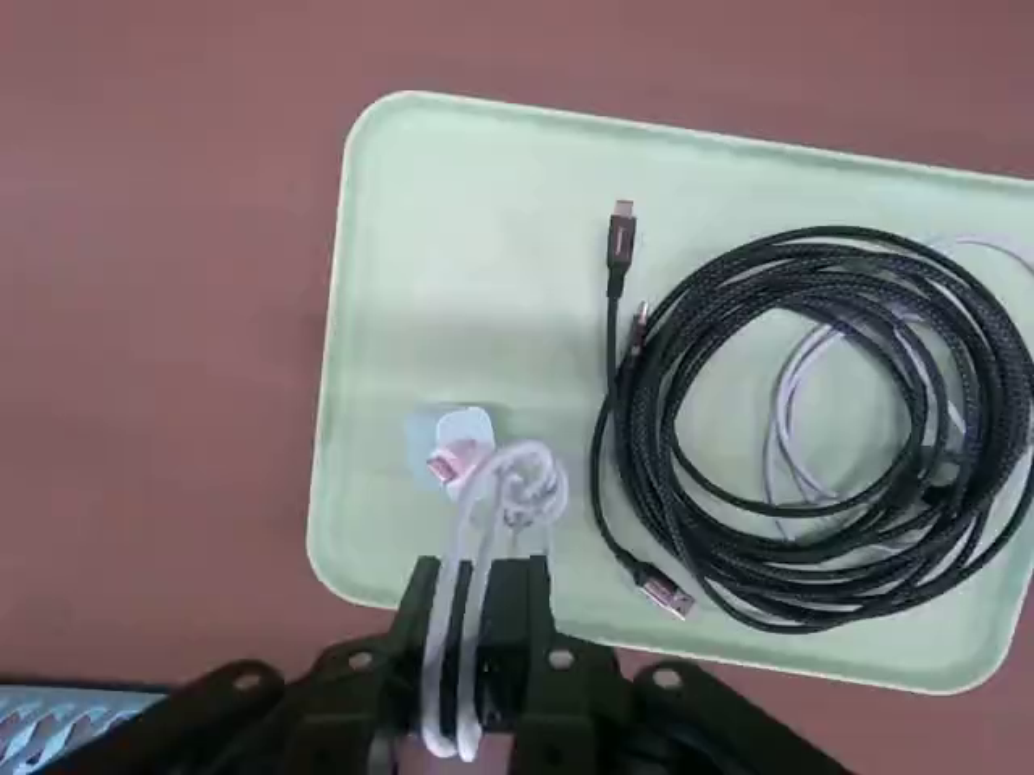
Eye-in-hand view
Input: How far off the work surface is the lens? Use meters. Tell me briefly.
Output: The camera is at 0.323 m.
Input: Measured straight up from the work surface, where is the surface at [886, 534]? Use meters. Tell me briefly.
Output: Its height is 0.018 m.
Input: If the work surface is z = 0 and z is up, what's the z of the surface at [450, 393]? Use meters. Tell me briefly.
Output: It's 0.000 m up.
